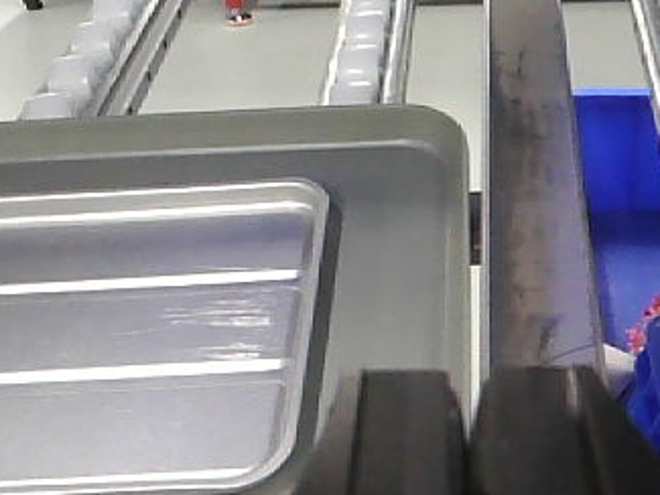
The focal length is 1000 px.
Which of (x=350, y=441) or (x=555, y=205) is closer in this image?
(x=350, y=441)

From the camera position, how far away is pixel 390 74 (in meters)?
0.539

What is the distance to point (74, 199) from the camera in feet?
1.441

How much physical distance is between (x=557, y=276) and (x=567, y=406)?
0.816ft

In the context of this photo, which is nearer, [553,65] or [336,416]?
[336,416]

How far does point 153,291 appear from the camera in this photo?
1.289 feet

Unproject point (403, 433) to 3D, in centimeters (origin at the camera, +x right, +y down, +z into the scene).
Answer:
(0.7, 1.8, 9.9)

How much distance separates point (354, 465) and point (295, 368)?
254 mm

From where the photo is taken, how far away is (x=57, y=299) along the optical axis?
0.399 metres

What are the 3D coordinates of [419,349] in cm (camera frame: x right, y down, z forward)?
(2.8, 3.2, 32.1)

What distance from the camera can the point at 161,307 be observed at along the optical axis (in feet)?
1.263

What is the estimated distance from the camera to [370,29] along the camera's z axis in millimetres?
563

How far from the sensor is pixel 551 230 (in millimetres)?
361

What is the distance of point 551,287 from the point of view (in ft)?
1.116

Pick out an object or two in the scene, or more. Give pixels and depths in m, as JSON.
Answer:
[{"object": "silver tray", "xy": [51, 341], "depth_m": 0.379}]

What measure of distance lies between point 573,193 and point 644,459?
295 mm

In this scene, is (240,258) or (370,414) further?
(240,258)

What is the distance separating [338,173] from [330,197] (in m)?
0.018
